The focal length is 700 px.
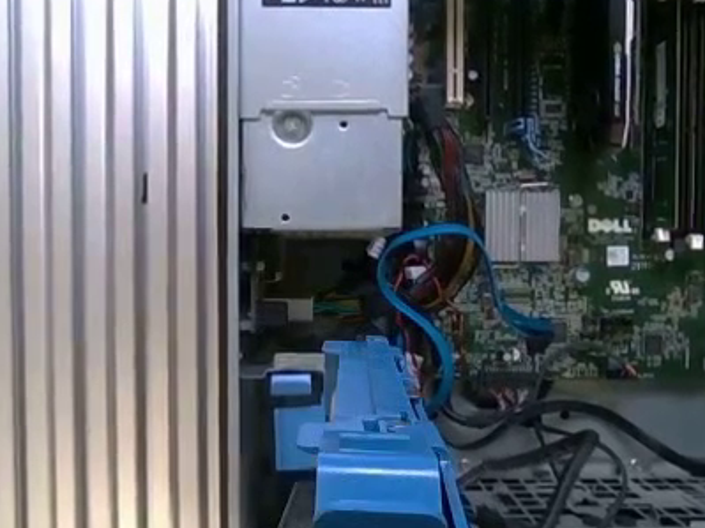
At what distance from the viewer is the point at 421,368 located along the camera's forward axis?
1.219 ft

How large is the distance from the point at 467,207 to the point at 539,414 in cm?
14.9

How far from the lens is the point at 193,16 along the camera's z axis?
43.7cm

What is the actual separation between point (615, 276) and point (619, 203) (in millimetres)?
43

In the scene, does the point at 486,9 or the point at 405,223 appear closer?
the point at 405,223

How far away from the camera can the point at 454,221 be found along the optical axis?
35.5 centimetres

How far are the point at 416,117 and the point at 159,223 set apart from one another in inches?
6.85

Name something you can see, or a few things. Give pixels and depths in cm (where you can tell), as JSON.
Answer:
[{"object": "power supply box", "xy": [320, 37], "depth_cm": 27.3}, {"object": "blue cable", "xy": [486, 272]}]

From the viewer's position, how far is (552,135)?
425mm

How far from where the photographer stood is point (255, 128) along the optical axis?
0.271 meters

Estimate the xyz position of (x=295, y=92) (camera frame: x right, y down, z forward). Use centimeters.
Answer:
(-2.2, -6.6, 27.2)

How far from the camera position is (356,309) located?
0.361 m

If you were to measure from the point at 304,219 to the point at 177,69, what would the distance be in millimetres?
214

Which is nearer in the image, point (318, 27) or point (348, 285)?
point (318, 27)

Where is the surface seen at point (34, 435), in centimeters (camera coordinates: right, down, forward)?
(-19.9, 10.7, 42.2)

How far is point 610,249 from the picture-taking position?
1.401 feet

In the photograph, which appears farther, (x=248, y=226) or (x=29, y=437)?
(x=29, y=437)

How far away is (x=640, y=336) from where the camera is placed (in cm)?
43.1
